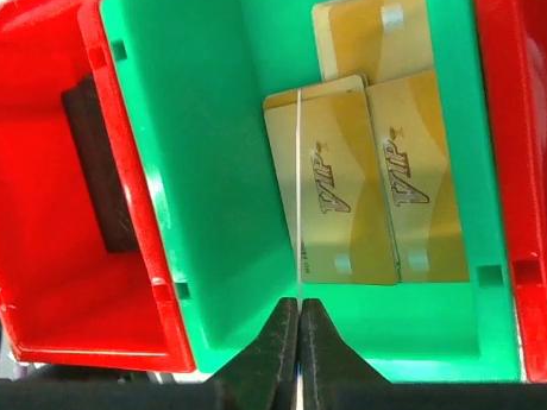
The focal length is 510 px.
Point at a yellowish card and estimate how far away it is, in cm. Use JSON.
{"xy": [403, 100], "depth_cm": 20.1}
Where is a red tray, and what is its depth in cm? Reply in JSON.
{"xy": [86, 298], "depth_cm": 28.1}
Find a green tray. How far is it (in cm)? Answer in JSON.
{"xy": [205, 4], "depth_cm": 20.8}
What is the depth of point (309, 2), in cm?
21.7
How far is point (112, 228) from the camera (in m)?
0.288
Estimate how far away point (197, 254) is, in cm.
19.2
